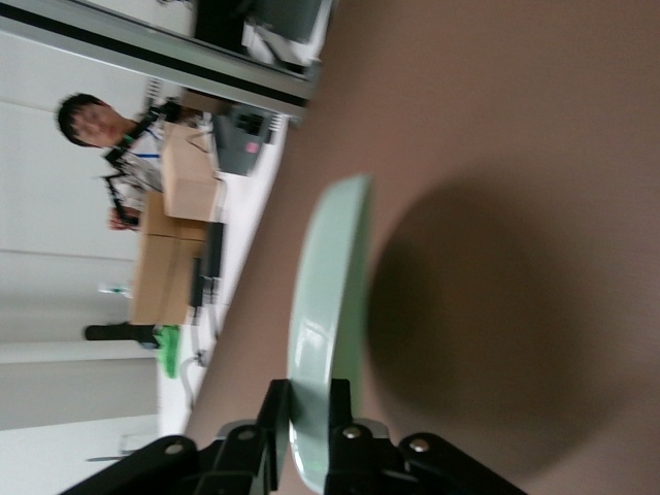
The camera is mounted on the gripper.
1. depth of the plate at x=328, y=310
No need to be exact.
0.16 meters, roughly.
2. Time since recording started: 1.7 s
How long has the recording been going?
1.7 seconds
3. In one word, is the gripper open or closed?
Closed
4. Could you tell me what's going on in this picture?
A black gripper is holding a pale green dish by its edge over a brown surface, with a person, cardboard boxes and a white desk in the background.
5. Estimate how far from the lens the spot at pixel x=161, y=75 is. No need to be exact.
Approximately 0.35 meters.
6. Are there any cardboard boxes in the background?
Yes, there are cardboard boxes on the white desk.
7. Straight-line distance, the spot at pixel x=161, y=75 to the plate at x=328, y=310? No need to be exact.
Close to 0.31 meters.
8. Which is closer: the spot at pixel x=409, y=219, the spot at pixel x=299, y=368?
The spot at pixel x=299, y=368 sits closer.
